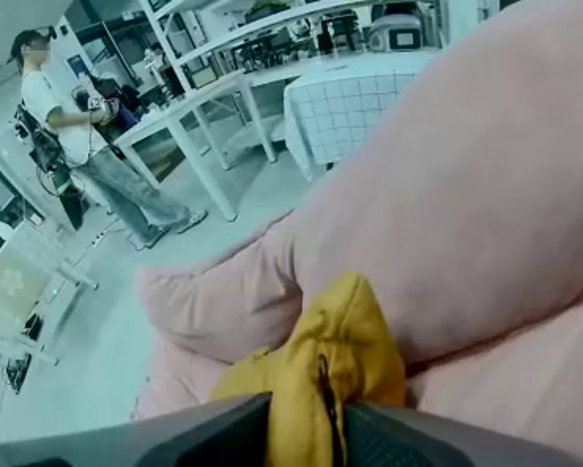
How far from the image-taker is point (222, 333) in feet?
1.05

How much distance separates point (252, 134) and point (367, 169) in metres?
2.15

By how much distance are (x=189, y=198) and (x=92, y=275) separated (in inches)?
43.17

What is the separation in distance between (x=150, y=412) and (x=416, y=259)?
0.59 meters

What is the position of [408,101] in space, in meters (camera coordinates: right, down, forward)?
(0.064, -0.077, 0.122)

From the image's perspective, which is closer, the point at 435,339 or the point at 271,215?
the point at 435,339

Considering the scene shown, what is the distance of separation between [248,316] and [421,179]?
0.25 m

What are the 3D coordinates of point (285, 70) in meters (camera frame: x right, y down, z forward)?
(-0.056, -1.192, 1.637)

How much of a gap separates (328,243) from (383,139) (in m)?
0.08

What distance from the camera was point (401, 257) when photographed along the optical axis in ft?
0.39

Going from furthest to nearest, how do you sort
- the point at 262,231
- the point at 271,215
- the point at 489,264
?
1. the point at 271,215
2. the point at 262,231
3. the point at 489,264

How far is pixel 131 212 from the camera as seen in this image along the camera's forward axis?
149.3 centimetres

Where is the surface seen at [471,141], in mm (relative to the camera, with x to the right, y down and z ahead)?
(74, -42, 84)

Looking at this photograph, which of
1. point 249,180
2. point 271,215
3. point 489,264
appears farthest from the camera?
point 249,180

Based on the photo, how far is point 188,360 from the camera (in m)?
0.42

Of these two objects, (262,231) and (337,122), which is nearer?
(262,231)

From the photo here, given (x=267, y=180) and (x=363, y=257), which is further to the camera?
(x=267, y=180)

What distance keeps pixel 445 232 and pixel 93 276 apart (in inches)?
95.31

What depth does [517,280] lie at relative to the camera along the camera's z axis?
7.2 centimetres

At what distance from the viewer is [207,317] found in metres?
0.33

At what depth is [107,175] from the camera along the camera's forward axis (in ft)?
4.07

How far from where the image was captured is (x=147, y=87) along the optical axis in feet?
12.32

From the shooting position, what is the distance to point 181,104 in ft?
3.63
